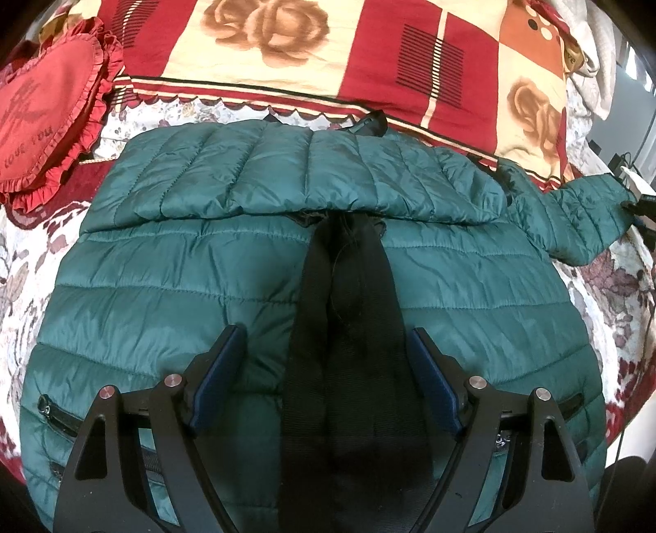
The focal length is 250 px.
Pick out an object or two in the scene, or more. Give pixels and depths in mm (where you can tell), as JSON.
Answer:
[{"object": "chest", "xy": [263, 261], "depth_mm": 138}, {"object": "red heart-shaped frilled cushion", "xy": [45, 119]}, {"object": "dark green quilted jacket", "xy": [172, 295], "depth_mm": 116}, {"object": "black strip", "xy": [349, 336], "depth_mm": 114}]

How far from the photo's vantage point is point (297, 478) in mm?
70

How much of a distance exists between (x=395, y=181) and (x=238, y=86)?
0.264 m

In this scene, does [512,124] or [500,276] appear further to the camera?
[512,124]

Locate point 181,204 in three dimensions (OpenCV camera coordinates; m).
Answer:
(-0.096, -0.043, 0.146)

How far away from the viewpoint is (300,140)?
208mm

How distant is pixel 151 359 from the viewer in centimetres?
9.5

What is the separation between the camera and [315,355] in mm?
104

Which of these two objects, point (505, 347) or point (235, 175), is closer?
point (505, 347)

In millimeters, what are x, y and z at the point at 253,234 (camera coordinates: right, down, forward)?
(-44, -21, 151)

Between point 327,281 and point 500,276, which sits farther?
point 500,276

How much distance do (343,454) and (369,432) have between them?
0.047ft

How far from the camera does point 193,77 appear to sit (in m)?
0.249

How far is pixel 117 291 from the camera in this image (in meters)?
0.113

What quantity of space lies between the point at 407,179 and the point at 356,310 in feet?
0.425

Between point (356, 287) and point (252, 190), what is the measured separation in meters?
0.092

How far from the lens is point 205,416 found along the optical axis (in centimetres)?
6.5

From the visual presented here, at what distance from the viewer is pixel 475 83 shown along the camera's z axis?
0.288 m
